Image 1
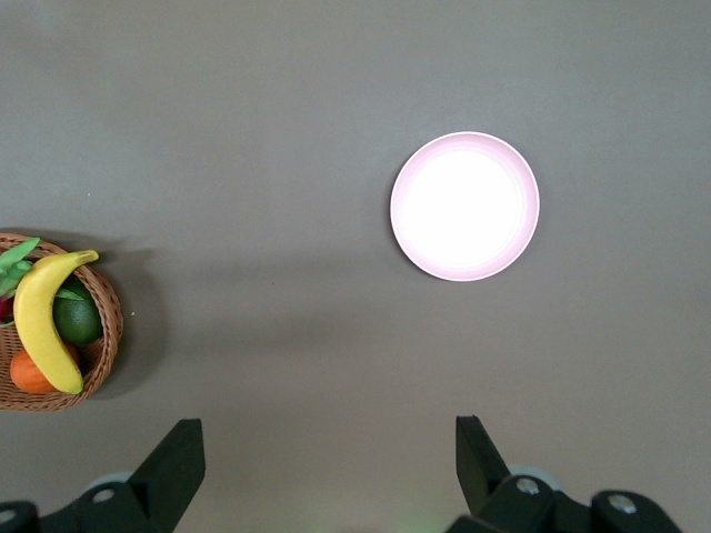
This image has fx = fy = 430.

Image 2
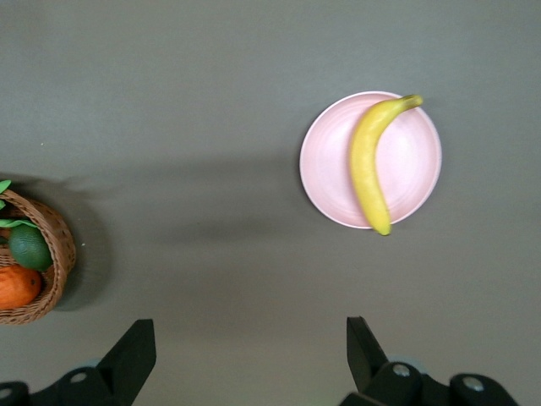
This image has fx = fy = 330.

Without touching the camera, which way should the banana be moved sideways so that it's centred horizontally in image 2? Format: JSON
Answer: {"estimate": "left"}
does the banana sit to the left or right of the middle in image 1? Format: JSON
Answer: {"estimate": "left"}
